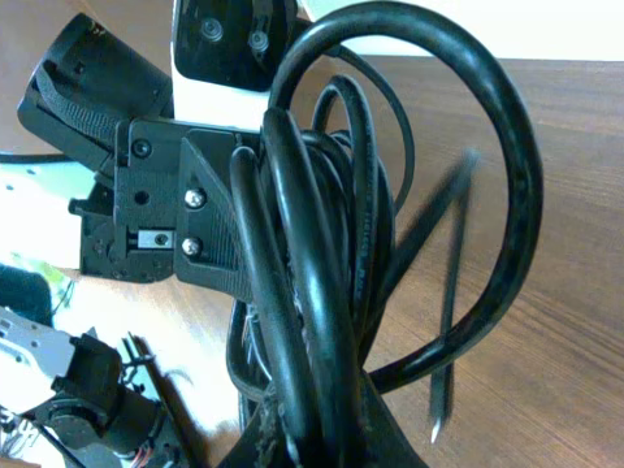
As for the surface at (441, 438) and the surface at (203, 321), the farther away is the surface at (203, 321).
As for the surface at (311, 337) and the surface at (211, 437), the farther away is the surface at (211, 437).
As for the surface at (17, 385) and the surface at (459, 234), the farther away is the surface at (459, 234).
From the lens, the surface at (280, 401) is about 7 centimeters away.
The distance of the surface at (459, 234) from the surface at (280, 401) is about 47 centimeters.
